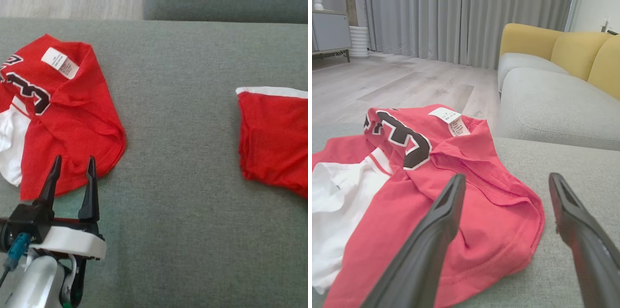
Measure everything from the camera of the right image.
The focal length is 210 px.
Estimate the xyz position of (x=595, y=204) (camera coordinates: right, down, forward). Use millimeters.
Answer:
(146, 58, 213)

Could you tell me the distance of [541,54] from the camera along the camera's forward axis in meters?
2.46

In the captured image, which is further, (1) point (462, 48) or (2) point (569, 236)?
(1) point (462, 48)

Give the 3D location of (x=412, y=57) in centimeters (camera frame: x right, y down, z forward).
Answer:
(-81.6, -152.2, 353.5)

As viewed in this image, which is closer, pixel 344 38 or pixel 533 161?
pixel 533 161

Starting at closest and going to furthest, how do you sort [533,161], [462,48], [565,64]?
[533,161] → [565,64] → [462,48]

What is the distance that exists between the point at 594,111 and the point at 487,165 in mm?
563

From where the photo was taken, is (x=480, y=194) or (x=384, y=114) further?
(x=384, y=114)

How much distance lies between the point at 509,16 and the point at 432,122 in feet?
11.60

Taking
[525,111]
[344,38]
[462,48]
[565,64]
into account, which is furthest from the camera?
[462,48]

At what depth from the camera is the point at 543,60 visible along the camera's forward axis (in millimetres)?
2075

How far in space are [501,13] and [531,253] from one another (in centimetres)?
367.6

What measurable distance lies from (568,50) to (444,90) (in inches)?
48.28

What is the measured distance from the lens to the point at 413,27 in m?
3.36

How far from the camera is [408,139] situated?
0.757 ft

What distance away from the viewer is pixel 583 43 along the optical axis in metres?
1.53

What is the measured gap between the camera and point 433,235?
0.07m

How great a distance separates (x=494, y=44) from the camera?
329.8 cm

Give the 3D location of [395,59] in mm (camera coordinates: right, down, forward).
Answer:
(-948, -1305, 3149)

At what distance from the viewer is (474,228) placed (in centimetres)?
15.1

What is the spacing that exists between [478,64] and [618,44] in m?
2.60

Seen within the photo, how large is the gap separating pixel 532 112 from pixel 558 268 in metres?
0.52

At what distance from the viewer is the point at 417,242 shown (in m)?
0.07
